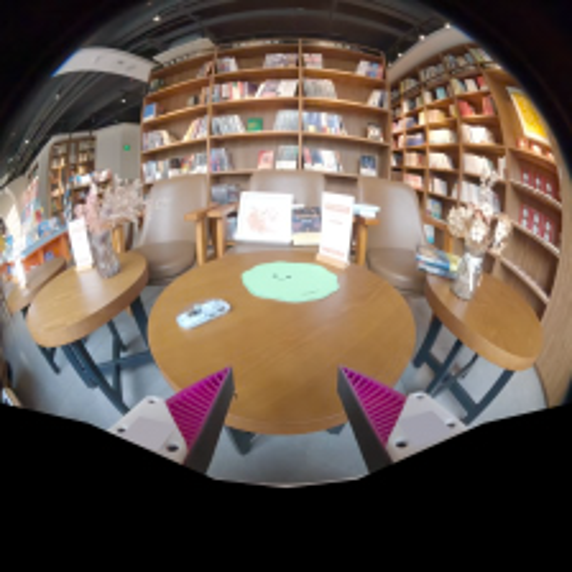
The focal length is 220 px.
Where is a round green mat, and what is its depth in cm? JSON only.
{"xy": [289, 282], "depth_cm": 57.7}
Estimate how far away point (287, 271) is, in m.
0.63
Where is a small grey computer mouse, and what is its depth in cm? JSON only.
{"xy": [203, 312], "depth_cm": 41.9}
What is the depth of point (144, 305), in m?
1.39
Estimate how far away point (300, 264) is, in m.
0.68
